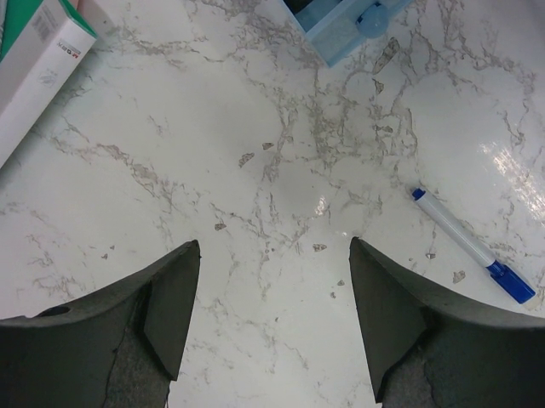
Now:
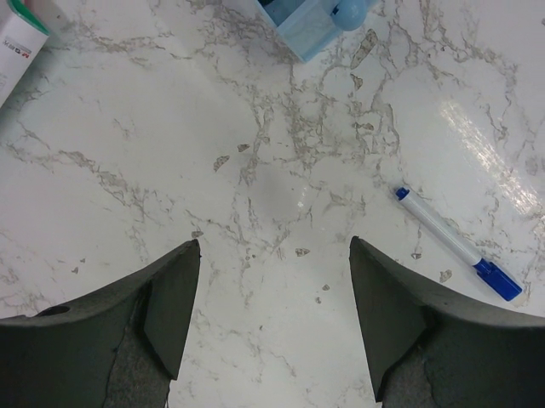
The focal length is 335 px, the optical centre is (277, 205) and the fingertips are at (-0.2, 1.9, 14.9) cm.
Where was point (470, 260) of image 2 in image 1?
[483, 262]
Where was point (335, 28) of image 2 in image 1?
[360, 35]
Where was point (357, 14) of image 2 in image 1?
[380, 23]
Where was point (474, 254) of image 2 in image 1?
[488, 256]
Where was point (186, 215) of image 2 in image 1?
[211, 208]
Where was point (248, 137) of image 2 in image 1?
[272, 136]
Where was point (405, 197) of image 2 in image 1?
[421, 198]
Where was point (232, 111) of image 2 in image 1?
[258, 111]
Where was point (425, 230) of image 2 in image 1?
[440, 230]
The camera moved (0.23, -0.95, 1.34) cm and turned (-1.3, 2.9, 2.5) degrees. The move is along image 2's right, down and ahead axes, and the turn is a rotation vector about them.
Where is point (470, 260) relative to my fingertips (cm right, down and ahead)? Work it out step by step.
In image 1: (483, 262)
Lens distortion: small
Corrected for the turn = (483, 262) rotated by (1.3, -2.9, -2.5) degrees = (462, 244)
Parallax in y = 244 - 260 = -16 px
Pixels from centre = 244 - 205 = 39 px
Depth = (focal length × move down - pixels from centre × move ahead) / parallax = (335 × (-0.95) - 39 × 1.34) / (-16) = (-318.25 - 52.26) / (-16) = -370.51 / (-16) = 23.2 cm
Right of the camera ≈ 13.6 cm
Down from the camera ≈ 3.9 cm
Offset = (right, down, depth) - fingertips = (13.6, 3.9, 23.2) - (-0.2, 1.9, 14.9) = (13.8, 2.0, 8.3) cm
Between the fingers? no
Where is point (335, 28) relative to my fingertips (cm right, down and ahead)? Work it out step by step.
In image 1: (360, 35)
Lens distortion: small
Corrected for the turn = (360, 35) rotated by (1.3, -2.9, -2.5) degrees = (335, 24)
Parallax in y = 24 - 28 = -4 px, too small to triangulate
Depth ≈ 20.3 cm
Right of the camera = (x - centre x) × depth / focal length = (335 - 277) × 20.3 / 335 = 3.5 cm
Down from the camera = (y - centre y) × depth / focal length = (28 - 205) × 20.3 / 335 = -10.7 cm
Offset = (right, down, depth) - fingertips = (3.5, -10.7, 20.3) - (-0.2, 1.9, 14.9) = (3.7, -12.6, 5.4) cm
Between the fingers? no
